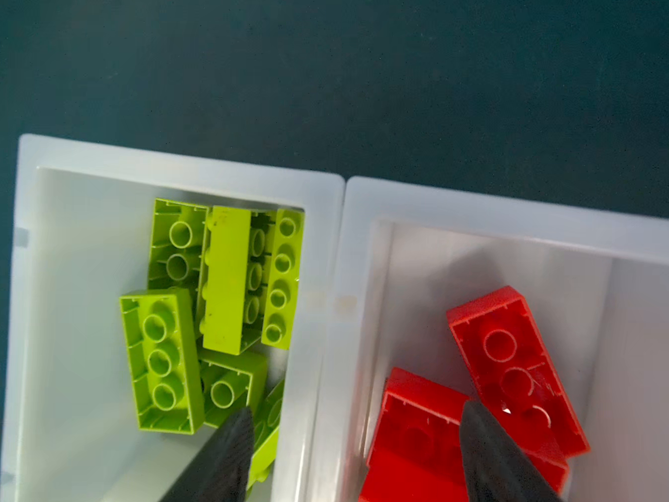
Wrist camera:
<question>The red lego at x=492, y=324, relative to the gripper: left side or right side?</question>
<answer>Right.</answer>
<question>How far does the hand have to reach forward to get level with the red lego at x=492, y=324?</question>
<answer>Around 4.6 centimeters.</answer>
